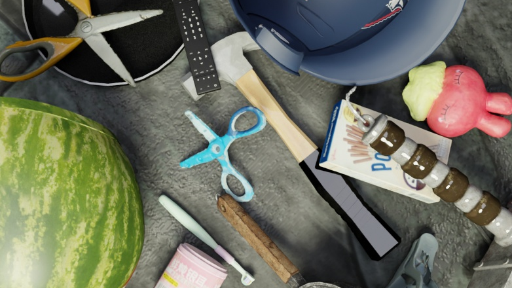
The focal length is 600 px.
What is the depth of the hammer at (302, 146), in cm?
73.8
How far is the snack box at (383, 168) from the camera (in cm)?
71.6
